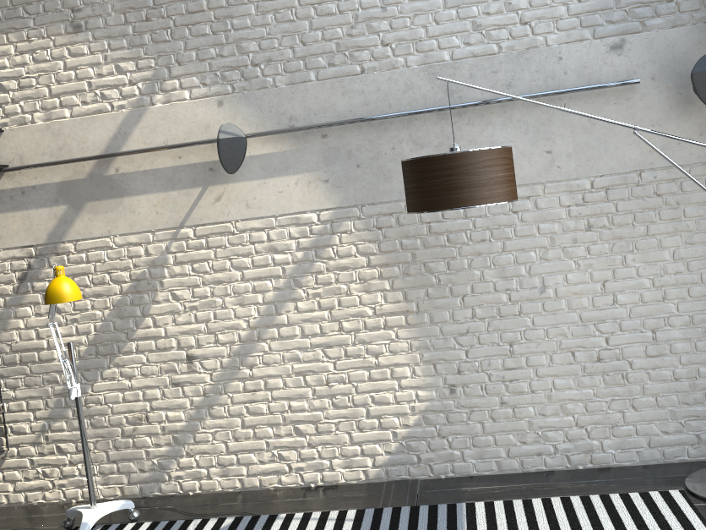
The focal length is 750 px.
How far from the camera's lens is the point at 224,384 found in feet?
15.8

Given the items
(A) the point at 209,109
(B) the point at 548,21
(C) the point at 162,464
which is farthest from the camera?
(C) the point at 162,464

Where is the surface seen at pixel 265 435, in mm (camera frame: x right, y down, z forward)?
(-555, 1079, 4802)

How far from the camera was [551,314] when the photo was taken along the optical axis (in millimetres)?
4502

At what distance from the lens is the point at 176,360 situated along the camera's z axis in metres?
4.83

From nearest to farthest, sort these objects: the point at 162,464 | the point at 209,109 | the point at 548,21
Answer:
the point at 548,21 < the point at 209,109 < the point at 162,464

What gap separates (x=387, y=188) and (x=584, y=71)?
1336 mm

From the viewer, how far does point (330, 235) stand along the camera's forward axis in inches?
182

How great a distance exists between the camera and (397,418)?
15.4 feet

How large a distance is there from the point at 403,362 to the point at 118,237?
1.98 metres

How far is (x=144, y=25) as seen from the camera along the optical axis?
4.61 metres

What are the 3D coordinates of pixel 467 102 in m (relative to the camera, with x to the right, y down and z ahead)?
(0.68, -0.96, 4.37)

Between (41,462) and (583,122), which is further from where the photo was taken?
(41,462)

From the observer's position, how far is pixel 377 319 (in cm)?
463

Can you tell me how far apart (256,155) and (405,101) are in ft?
3.22

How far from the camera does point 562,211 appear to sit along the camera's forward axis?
4419 mm

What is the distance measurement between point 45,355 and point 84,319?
38 cm

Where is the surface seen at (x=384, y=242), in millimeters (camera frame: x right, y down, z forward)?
(193, -141, 4576)

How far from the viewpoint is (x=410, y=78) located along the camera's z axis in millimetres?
4442

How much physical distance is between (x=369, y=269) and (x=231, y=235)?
2.94 feet

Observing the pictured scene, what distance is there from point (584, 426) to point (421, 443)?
0.98 metres

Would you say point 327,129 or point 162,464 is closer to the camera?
point 327,129
